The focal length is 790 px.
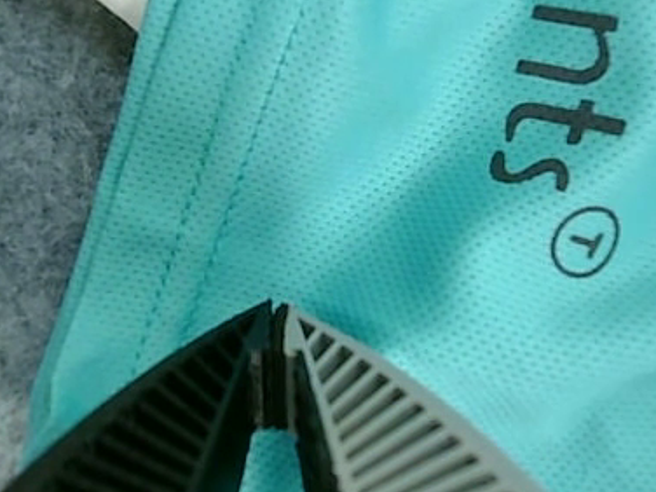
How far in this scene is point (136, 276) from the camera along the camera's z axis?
0.405ft

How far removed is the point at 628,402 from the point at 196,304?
7.3cm

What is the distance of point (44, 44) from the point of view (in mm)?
128

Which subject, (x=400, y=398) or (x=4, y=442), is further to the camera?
(x=4, y=442)

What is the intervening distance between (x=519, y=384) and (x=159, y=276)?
0.059 metres

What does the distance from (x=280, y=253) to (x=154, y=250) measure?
0.020 m

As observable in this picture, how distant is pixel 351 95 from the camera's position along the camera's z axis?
0.122 metres

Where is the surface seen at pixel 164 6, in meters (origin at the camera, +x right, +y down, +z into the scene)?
(-0.025, -0.036, 0.117)

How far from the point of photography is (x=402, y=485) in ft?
0.289

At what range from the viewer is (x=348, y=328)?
0.421ft

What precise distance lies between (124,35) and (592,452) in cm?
10.4

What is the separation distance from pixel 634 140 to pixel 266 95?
5.8 cm

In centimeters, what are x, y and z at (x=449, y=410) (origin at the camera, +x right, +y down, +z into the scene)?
(1.5, 2.0, 9.8)

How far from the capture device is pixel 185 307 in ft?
0.409

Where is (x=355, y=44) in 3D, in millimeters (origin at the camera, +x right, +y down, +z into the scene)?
(4, -31, 120)

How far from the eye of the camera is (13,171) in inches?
5.10

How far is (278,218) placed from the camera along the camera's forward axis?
0.123 m

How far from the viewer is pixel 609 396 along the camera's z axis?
13.4 cm
